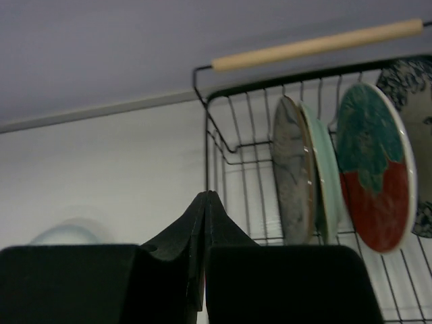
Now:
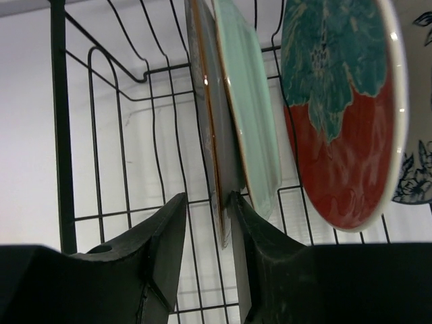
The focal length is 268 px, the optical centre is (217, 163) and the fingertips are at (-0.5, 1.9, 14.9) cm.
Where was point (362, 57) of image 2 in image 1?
[391, 141]
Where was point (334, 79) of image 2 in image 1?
[375, 153]
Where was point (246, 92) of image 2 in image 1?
[326, 158]
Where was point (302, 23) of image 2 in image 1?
[350, 119]
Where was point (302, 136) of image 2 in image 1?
[353, 194]
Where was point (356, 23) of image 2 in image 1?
[385, 122]
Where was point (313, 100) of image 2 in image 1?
[361, 168]
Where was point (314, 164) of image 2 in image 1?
[364, 213]
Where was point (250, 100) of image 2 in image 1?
[328, 162]
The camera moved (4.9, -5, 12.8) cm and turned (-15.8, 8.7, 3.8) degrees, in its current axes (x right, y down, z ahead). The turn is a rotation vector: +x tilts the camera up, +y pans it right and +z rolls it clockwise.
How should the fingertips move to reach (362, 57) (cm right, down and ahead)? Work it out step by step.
In image 1: (391, 141)
Lens distortion: small, but the parallax is too slight for a reliable depth
Estimated depth ≈ 16.5 cm
Right of the camera ≈ 9.1 cm
Down from the camera ≈ -6.6 cm
From the fingertips = (right, down, depth) - fingertips = (9.1, -6.6, 16.5) - (-0.5, 1.9, 14.9) = (9.6, -8.5, 1.6) cm
Between the fingers? no
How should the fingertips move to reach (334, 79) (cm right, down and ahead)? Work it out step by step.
In image 1: (375, 153)
Lens distortion: small
With the camera's turn undone = (375, 153) rotated by (15.8, -8.7, -3.8) degrees = (327, 71)
Disparity in y = 71 - 79 = -8 px, too small to triangulate
Estimated depth ≈ 21.1 cm
Right of the camera = (x - centre x) × depth / focal length = (334 - 217) × 21.1 / 268 = 9.2 cm
Down from the camera = (y - centre y) × depth / focal length = (79 - 163) × 21.1 / 268 = -6.6 cm
From the fingertips = (right, down, depth) - fingertips = (9.2, -6.6, 21.1) - (-0.5, 1.9, 14.9) = (9.7, -8.5, 6.2) cm
Between the fingers? no
